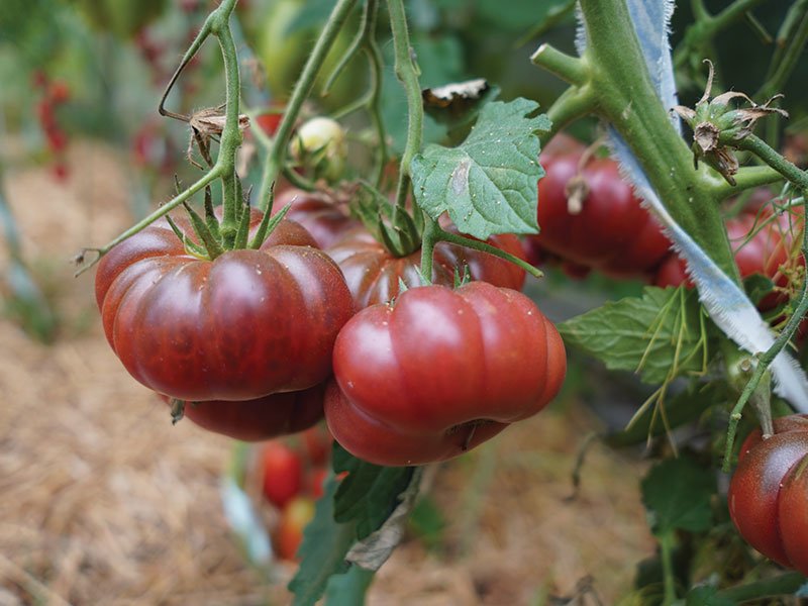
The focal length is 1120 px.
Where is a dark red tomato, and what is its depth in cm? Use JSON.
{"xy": [221, 314], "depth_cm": 39.4}
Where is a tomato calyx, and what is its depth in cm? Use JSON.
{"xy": [219, 232], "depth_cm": 42.3}
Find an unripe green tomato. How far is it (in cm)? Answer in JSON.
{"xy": [320, 147], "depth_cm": 56.2}
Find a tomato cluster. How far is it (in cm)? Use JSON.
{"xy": [314, 331], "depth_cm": 40.8}
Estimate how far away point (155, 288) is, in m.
0.400
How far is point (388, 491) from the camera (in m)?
0.491
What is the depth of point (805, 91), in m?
0.728
